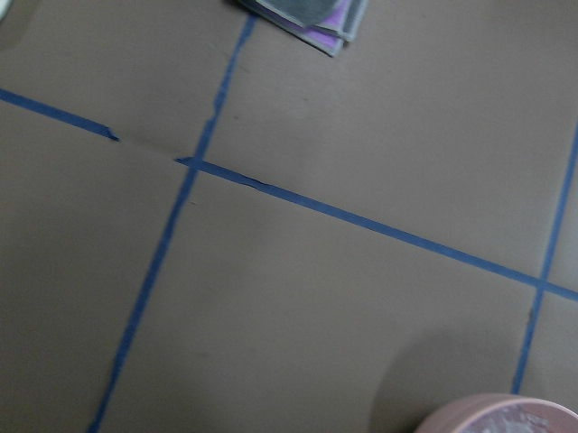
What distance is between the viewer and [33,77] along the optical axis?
38.4 cm

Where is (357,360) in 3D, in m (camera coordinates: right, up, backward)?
(0.068, -0.147, -0.422)

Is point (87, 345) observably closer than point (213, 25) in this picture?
Yes

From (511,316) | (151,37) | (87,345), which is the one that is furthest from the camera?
(511,316)

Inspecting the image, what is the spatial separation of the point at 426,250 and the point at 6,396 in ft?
1.374

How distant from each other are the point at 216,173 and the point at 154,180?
5.8cm

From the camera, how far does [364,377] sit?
16.62 inches

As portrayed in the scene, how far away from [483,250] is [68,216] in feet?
1.391

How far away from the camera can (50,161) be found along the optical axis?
0.381 meters

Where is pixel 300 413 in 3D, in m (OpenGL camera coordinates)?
(0.010, -0.194, -0.407)

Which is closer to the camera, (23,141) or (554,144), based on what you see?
(23,141)

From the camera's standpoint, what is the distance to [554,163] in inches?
19.08

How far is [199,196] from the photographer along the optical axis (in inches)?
15.92

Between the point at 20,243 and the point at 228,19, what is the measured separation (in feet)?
0.953

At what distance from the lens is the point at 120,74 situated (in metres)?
0.399

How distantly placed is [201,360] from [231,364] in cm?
2.8

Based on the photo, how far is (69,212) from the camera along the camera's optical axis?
381 mm

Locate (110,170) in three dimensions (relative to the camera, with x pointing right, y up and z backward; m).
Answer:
(-0.168, 0.042, -0.391)

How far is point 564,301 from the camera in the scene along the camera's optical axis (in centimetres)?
47.4

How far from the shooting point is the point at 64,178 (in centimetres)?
38.2

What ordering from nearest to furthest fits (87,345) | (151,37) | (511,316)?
(87,345) → (151,37) → (511,316)

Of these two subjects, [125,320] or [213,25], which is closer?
[125,320]

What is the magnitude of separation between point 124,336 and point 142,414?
73 millimetres
